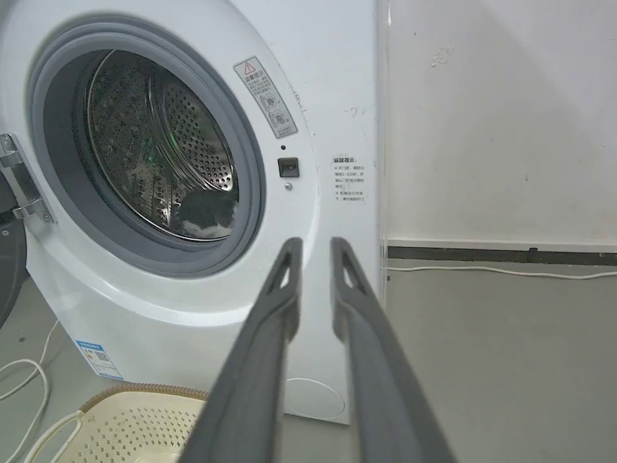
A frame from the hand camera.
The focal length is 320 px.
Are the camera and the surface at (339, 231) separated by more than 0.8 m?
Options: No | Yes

No

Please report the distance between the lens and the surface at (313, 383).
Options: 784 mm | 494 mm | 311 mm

494 mm

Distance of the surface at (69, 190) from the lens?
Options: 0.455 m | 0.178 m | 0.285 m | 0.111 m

0.455 m

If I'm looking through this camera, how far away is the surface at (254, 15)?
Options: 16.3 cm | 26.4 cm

26.4 cm

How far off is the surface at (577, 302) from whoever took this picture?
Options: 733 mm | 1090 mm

733 mm

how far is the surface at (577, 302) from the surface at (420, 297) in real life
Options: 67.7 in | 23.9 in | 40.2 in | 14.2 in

14.2 in

